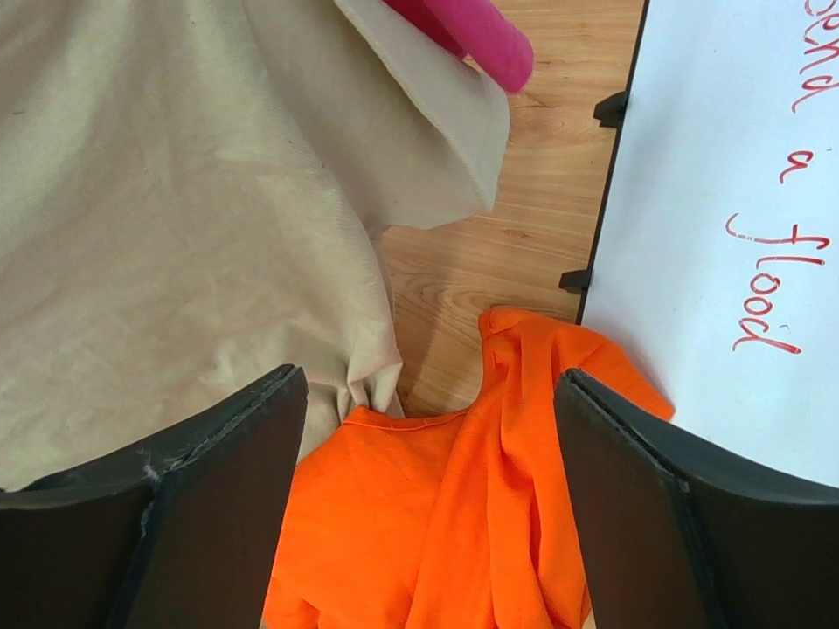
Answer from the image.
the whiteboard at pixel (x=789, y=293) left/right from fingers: right 7.5 inches
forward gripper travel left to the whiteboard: 4.4 inches
